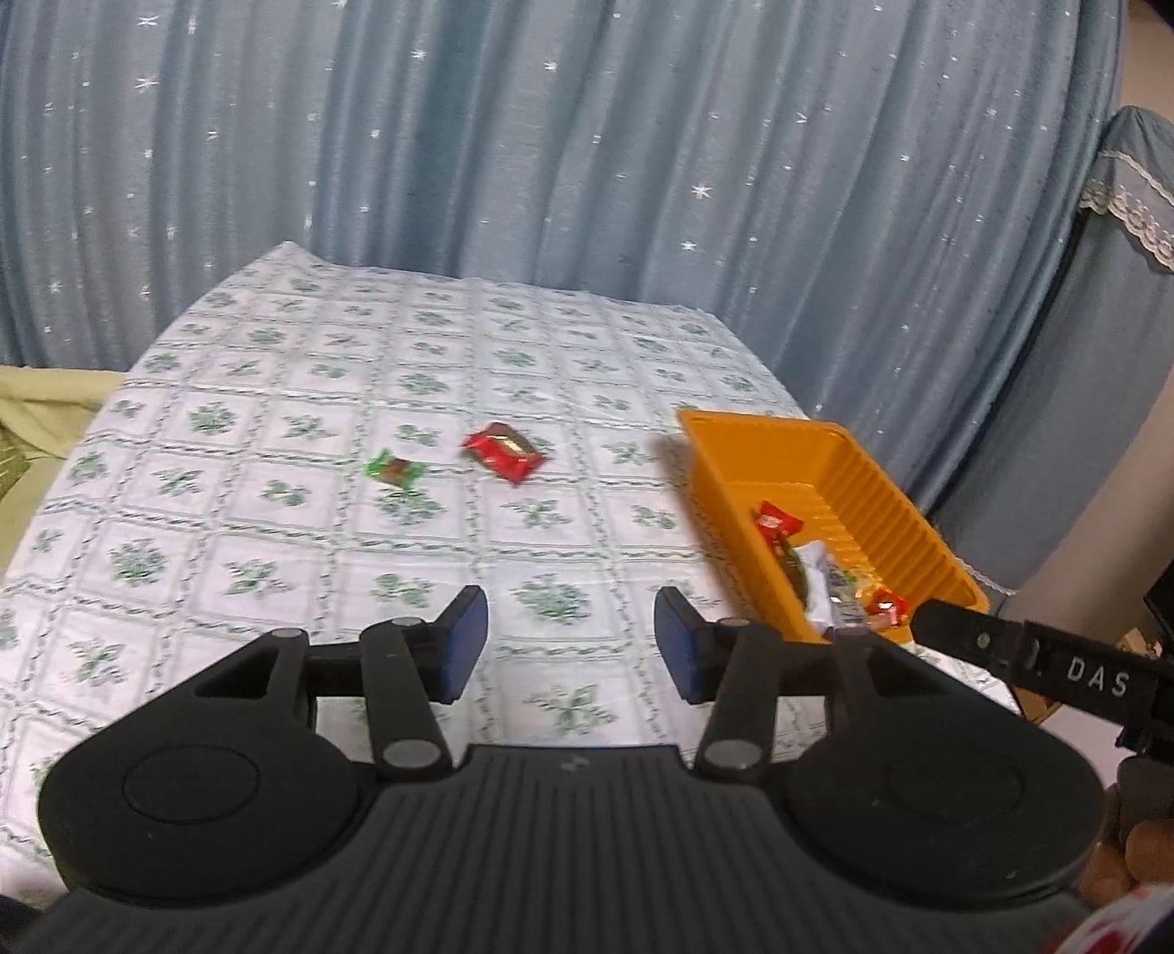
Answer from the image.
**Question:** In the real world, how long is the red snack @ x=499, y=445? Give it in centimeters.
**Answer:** 5.5 cm

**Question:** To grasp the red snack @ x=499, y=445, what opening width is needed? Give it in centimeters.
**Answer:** 3.8 cm

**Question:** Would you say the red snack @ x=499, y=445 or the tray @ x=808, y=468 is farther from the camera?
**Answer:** The tray

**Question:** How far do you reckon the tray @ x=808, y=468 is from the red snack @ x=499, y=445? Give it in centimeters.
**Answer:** 33.0 cm

